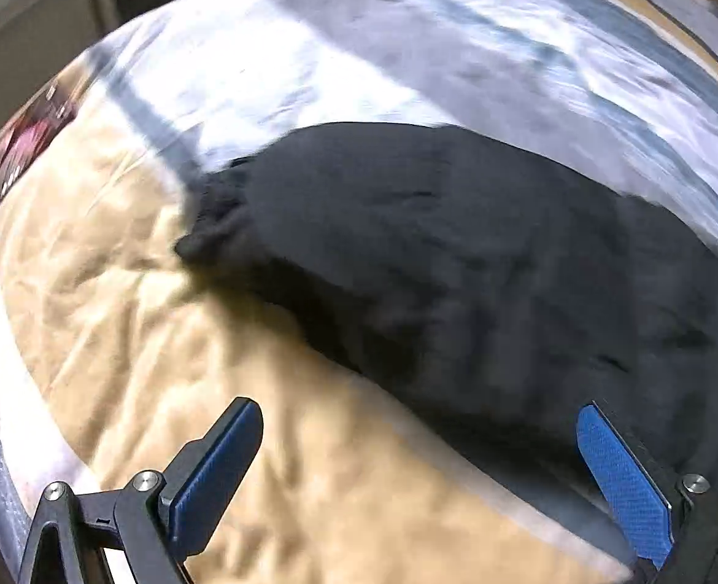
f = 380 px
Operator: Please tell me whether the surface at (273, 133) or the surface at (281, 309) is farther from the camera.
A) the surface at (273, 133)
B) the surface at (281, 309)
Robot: A
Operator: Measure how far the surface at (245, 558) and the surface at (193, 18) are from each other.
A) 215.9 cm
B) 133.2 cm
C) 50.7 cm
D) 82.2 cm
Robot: C
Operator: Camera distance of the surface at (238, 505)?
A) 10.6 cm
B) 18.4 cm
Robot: B
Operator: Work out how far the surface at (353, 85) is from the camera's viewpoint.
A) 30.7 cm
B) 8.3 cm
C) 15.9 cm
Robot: A
